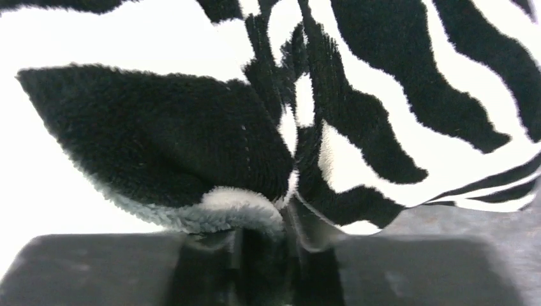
the spot at (x=161, y=284) distance from lens = 3.1 cm
point-to-point distance the spot at (x=230, y=228)–the spot at (x=465, y=267) = 6.0 cm
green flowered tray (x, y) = No green flowered tray in this image
pixel of the striped pillowcase = (x=332, y=127)
